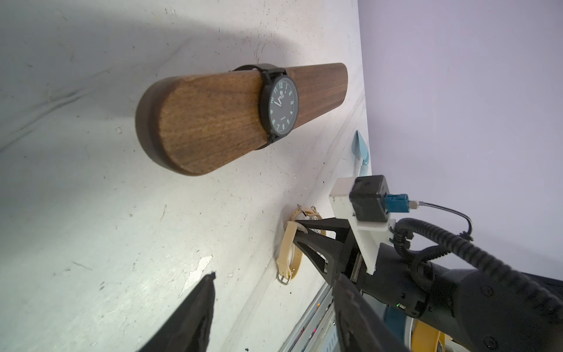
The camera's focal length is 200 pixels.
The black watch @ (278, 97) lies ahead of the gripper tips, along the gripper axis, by 8.5 cm.
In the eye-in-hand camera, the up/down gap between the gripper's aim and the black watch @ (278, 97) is 7.0 cm up.
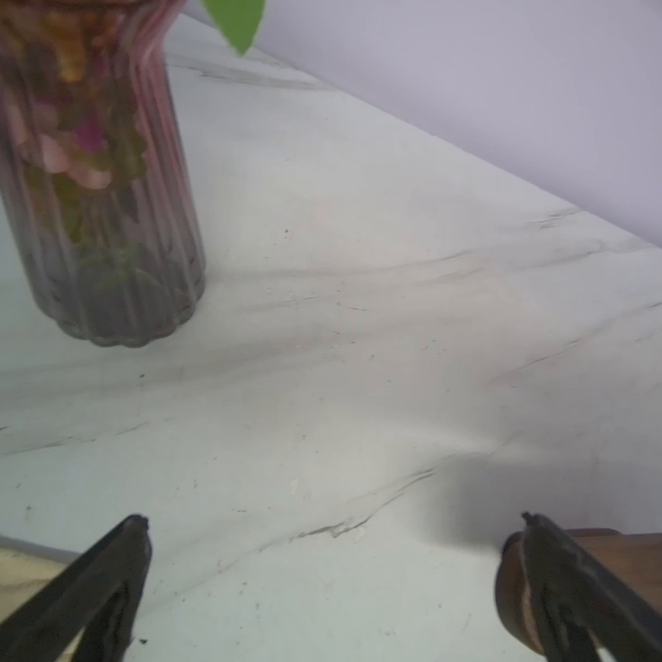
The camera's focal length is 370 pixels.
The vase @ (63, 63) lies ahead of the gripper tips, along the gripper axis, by 6.8 cm.
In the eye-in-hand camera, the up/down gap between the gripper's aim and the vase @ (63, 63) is 10.3 cm up.
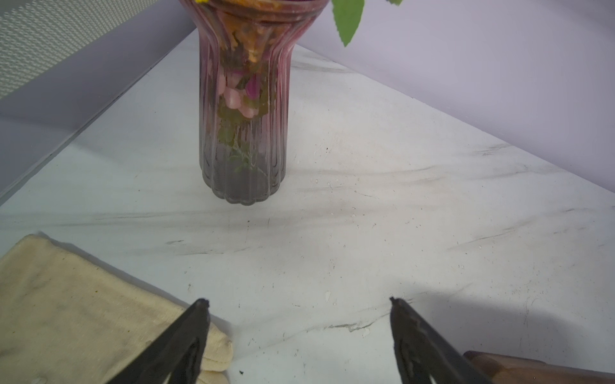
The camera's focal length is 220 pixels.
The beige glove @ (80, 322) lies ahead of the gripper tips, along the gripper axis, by 5.5 cm.
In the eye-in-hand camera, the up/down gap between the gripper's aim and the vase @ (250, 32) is 10.5 cm up.
